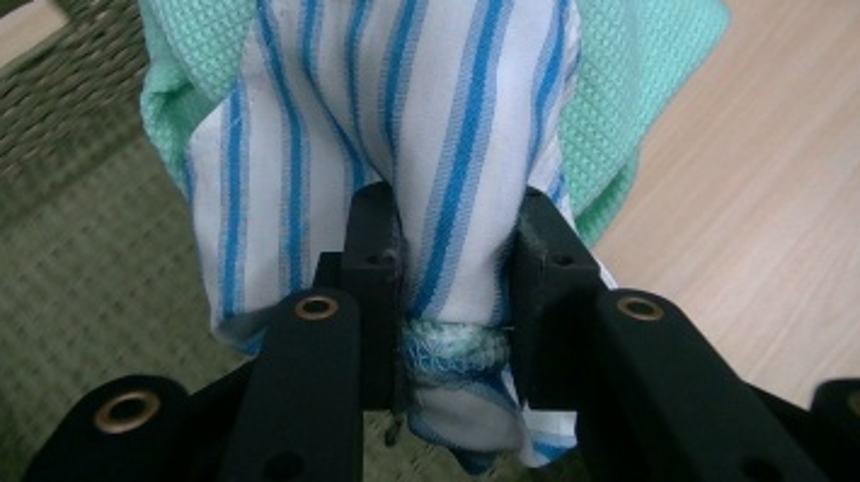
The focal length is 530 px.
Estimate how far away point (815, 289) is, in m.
0.30
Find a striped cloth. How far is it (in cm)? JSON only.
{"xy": [405, 85], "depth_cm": 8.6}
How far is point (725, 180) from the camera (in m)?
0.33
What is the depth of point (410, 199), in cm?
8.7
